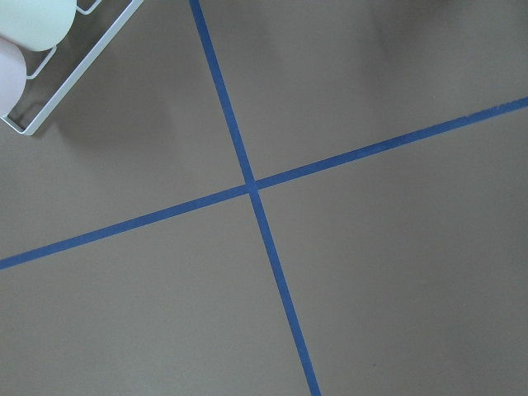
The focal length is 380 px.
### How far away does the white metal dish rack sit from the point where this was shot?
394 mm

